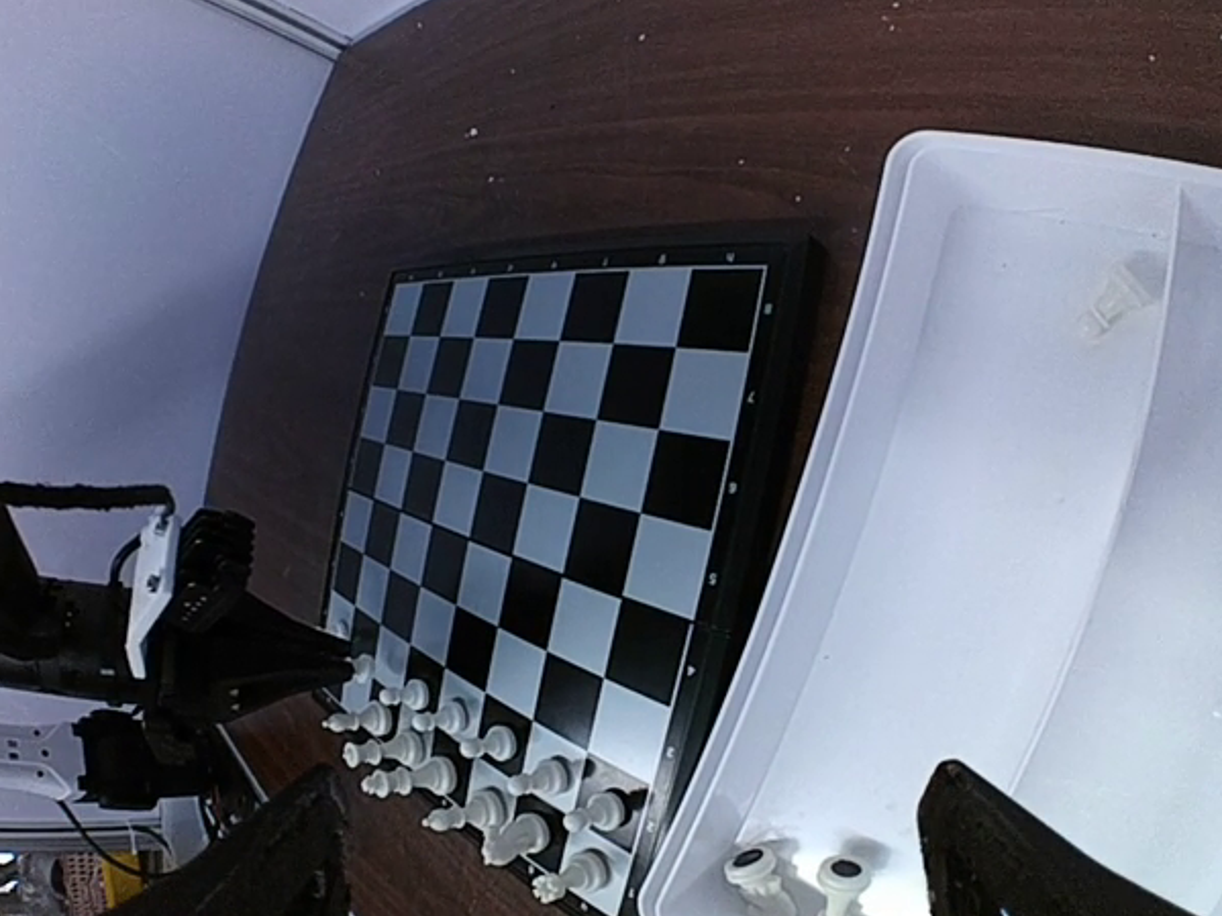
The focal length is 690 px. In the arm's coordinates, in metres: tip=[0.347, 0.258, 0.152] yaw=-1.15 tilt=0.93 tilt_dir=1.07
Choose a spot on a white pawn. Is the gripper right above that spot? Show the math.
White pawn: pixel (586, 874)
Going straight down, the gripper lands at: (912, 709)
Error right in the image ~ -0.121 m
Error up in the image ~ -0.067 m
Image right, in the arm's axes = (cos(yaw), sin(yaw)) = (cos(-1.15), sin(-1.15)) = (0.408, -0.913)
Image up, in the arm's axes = (-sin(yaw), cos(yaw)) = (0.913, 0.408)
Move = error right * image right + error up * image up = -0.121 * (0.408, -0.913) + (-0.067) * (0.913, 0.408) = (-0.111, 0.083) m
Goal = tip + move = (0.347, 0.258) + (-0.111, 0.083) = (0.236, 0.341) m
Length of the move = sqrt((-0.111)**2 + 0.083**2) = 0.139 m
Lined up (within 0.02 m)? 0.139 >= 0.02, so no
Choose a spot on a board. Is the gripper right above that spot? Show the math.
Board: pixel (559, 506)
Going straight down, the gripper lands at: (912, 709)
Error right in the image ~ -0.133 m
Error up in the image ~ 0.082 m
Image right, in the arm's axes = (cos(yaw), sin(yaw)) = (cos(-1.15), sin(-1.15)) = (0.408, -0.913)
Image up, in the arm's axes = (-sin(yaw), cos(yaw)) = (0.913, 0.408)
Move = error right * image right + error up * image up = -0.133 * (0.408, -0.913) + 0.082 * (0.913, 0.408) = (0.021, 0.155) m
Goal = tip + move = (0.347, 0.258) + (0.021, 0.155) = (0.368, 0.413) m
Length of the move = sqrt(0.021**2 + 0.155**2) = 0.156 m
Lined up (within 0.02 m)? 0.156 >= 0.02, so no
